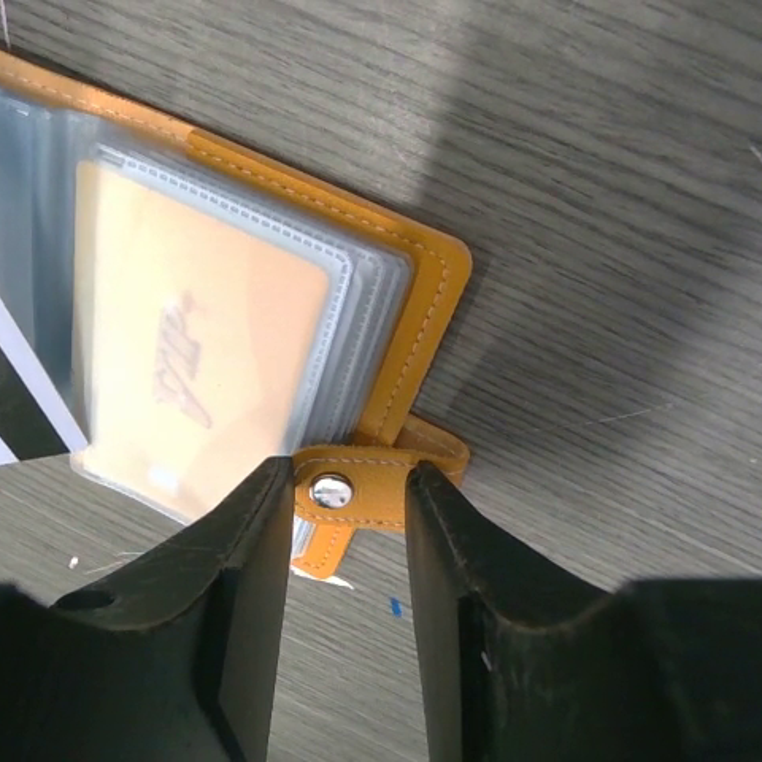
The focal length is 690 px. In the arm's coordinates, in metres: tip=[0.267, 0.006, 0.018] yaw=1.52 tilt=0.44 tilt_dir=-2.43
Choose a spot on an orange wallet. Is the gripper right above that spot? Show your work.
Orange wallet: pixel (397, 440)
Where the gripper would land: (344, 472)
Error right in the image ≈ 0.010 m
Error up in the image ≈ 0.007 m
Image right, in the arm's axes = (cos(yaw), sin(yaw)) = (cos(1.52), sin(1.52)) = (0.051, 0.999)
Image up, in the arm's axes = (-sin(yaw), cos(yaw)) = (-0.999, 0.051)
Move = error right × image right + error up × image up = 0.010 × (0.051, 0.999) + 0.007 × (-0.999, 0.051) = (-0.006, 0.010) m
New position = tip + move = (0.267, 0.006) + (-0.006, 0.010) = (0.261, 0.016) m
Distance to move = √((-0.006)² + 0.010²) = 0.012 m
Lined up (within 0.02 m)? 0.012 < 0.02, so yes
